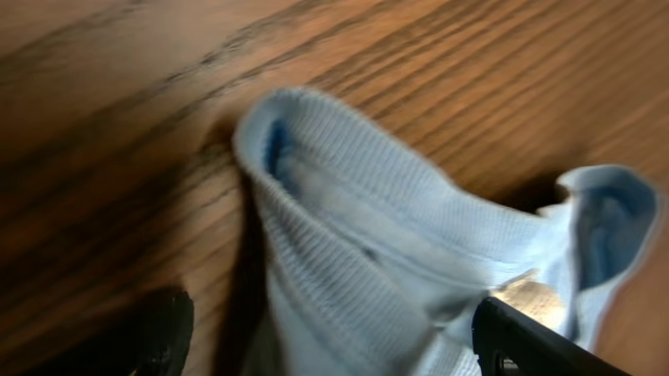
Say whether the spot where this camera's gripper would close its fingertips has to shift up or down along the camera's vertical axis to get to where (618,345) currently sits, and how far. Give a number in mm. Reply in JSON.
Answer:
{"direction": "down", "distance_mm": 85}

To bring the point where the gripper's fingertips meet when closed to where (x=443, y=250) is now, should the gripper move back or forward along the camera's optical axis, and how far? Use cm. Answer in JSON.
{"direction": "forward", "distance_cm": 2.0}

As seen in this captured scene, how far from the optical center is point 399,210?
4.30 inches

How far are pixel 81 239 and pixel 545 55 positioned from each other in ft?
0.629

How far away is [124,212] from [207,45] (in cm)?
4.9

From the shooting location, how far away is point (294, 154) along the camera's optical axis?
0.104 meters

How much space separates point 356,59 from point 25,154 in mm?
92

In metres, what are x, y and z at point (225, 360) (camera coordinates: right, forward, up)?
(-0.035, 0.107, -0.055)

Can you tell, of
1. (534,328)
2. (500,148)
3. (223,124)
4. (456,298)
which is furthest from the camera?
(500,148)

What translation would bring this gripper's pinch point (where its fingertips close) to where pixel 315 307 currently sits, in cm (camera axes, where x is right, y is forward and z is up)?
(-0.5, 0.7, -0.2)

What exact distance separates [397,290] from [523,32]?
4.92 inches

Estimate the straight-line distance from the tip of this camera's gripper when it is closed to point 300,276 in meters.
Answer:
0.014

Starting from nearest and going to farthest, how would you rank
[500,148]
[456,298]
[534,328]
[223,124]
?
1. [534,328]
2. [223,124]
3. [456,298]
4. [500,148]

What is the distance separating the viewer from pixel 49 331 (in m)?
0.084

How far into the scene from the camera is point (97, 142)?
0.082 metres

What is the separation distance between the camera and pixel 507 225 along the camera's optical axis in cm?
12.0

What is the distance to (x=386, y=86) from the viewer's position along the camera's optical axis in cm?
11.8

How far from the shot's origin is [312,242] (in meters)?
0.099

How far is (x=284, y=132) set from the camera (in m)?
0.102

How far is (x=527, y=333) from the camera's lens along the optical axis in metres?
0.071

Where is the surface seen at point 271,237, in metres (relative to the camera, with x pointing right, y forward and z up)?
(-0.019, 0.100, -0.014)

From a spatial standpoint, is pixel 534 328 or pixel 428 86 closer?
pixel 534 328

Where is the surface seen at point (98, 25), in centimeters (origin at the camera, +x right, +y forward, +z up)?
(-5.5, 7.8, 3.8)

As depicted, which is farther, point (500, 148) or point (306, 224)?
point (500, 148)

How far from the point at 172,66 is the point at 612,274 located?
0.222m

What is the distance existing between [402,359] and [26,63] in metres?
0.125
